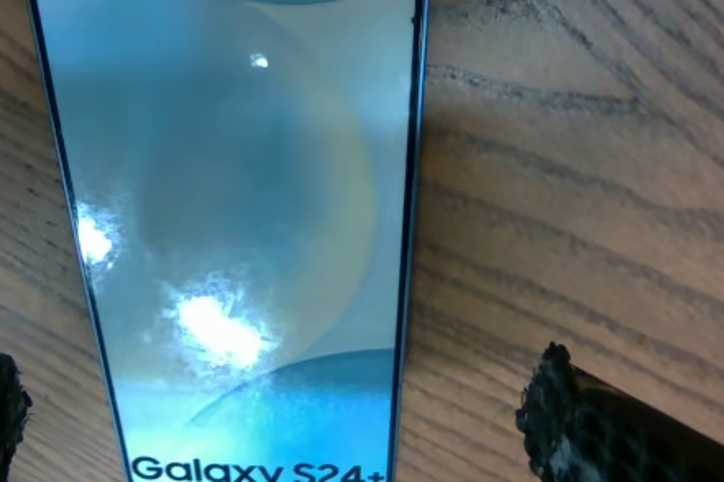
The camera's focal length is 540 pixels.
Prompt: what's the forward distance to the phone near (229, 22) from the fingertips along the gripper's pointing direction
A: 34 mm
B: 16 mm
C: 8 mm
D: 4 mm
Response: A

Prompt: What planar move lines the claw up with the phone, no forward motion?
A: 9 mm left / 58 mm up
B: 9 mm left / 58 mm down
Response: A

